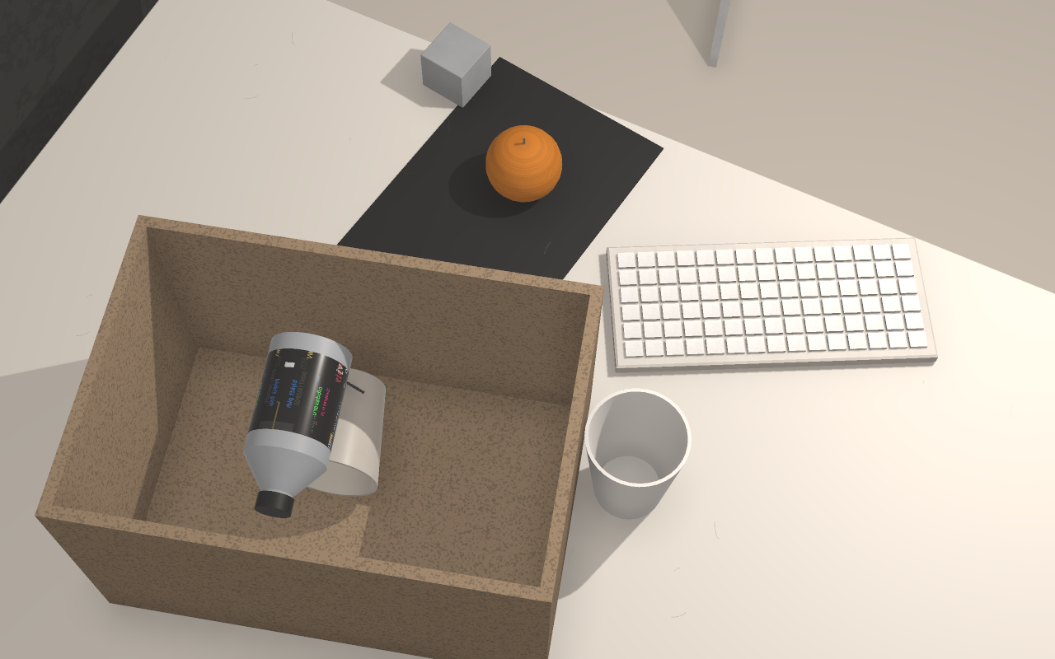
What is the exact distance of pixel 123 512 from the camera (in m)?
1.21

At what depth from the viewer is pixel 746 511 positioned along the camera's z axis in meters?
1.28

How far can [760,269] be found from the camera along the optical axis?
138.0 cm

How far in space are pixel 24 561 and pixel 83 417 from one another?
0.24 metres

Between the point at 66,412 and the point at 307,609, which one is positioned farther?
the point at 66,412

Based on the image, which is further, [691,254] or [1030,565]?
[691,254]

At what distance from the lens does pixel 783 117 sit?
7.787 feet

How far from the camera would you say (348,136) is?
1.47m

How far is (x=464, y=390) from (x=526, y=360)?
100 millimetres

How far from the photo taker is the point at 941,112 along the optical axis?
7.813 feet

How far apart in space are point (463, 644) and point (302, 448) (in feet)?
0.67

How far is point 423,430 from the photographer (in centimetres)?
131.5

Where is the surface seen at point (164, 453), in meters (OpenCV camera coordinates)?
(-0.327, 0.112, 1.298)

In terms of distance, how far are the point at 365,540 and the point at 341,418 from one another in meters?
0.12

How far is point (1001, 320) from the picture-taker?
137.6 cm

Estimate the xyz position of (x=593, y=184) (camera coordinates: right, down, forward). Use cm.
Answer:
(6.5, -14.4, 144.0)

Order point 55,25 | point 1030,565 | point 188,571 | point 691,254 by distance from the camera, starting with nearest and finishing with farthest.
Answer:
1. point 188,571
2. point 1030,565
3. point 691,254
4. point 55,25
